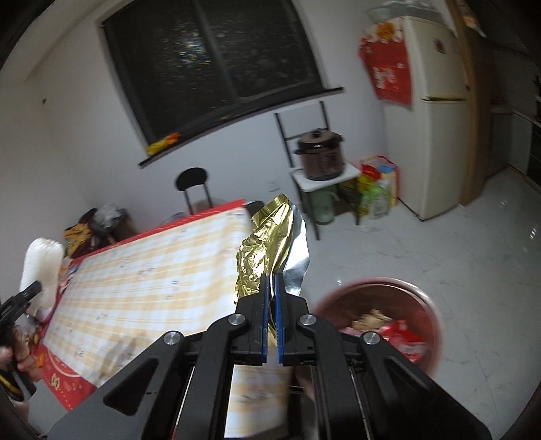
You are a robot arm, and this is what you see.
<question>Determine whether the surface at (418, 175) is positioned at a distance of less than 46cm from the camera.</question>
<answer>no</answer>
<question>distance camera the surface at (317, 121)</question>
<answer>132.8cm</answer>
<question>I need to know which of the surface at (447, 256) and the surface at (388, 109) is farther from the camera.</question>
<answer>the surface at (388, 109)</answer>
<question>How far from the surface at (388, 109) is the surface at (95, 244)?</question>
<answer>227.7cm</answer>
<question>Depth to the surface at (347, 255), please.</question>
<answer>125.6cm</answer>
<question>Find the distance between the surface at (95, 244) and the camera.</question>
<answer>110.9cm</answer>
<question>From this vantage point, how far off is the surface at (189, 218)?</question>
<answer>70.8cm</answer>
